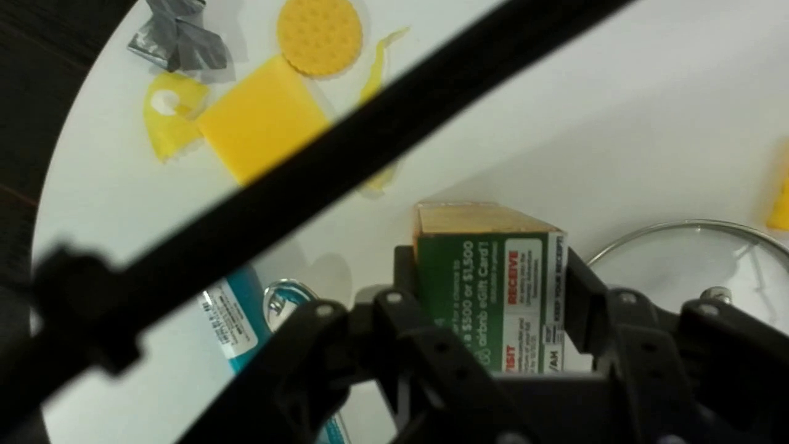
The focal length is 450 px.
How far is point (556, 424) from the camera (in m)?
0.08
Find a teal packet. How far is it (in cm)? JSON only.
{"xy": [238, 308], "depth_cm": 24.9}
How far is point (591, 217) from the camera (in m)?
0.27
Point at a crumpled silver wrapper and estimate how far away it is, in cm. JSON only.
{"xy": [179, 39], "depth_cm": 24.7}
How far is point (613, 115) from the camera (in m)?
0.26
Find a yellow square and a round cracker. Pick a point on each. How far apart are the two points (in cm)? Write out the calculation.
Yellow square: pixel (265, 119), depth ≈ 26.1 cm
Round cracker: pixel (319, 37), depth ≈ 25.5 cm
Offset across the image ≈ 5.5 cm
Depth offset = 26.1 − 25.5 = 0.6 cm
Straight-line distance = √(offset across the image² + depth offset²) = √(5.5² + 0.6²) = 5.5 cm
